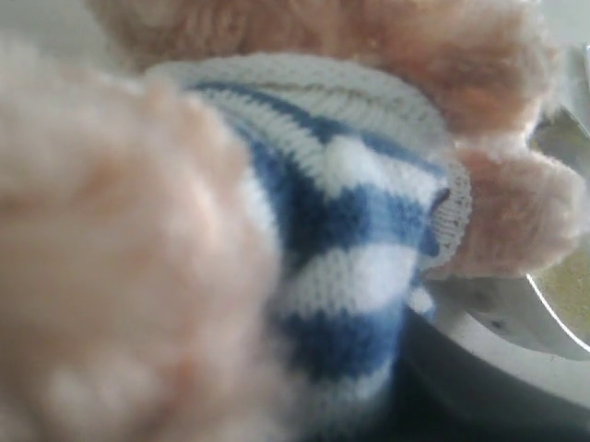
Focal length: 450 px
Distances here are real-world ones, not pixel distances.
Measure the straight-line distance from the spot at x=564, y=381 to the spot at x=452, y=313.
approx. 0.102 m

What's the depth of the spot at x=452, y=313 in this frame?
approx. 0.245 m

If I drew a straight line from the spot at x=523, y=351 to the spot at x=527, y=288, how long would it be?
approx. 0.108 m

